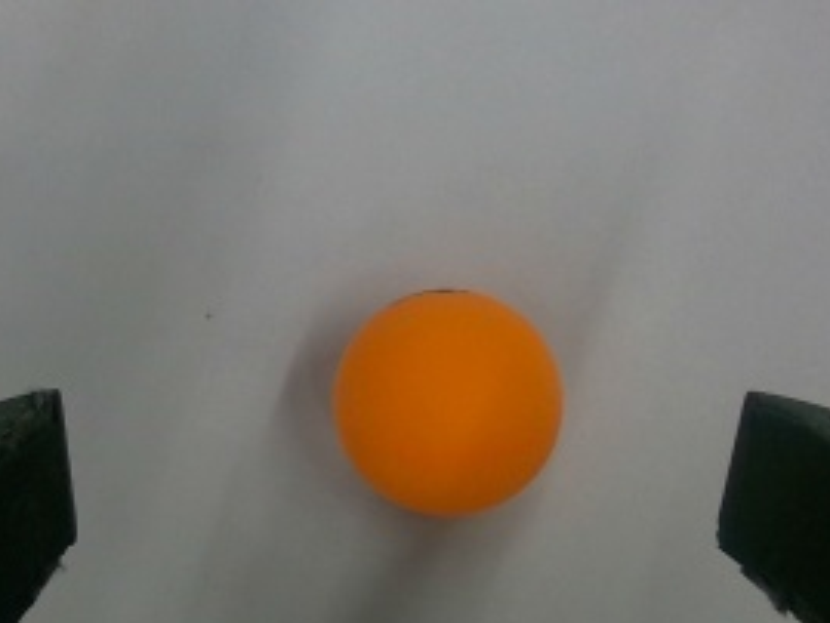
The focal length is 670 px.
[INFO] breadth of the orange ball (millimeters): 41
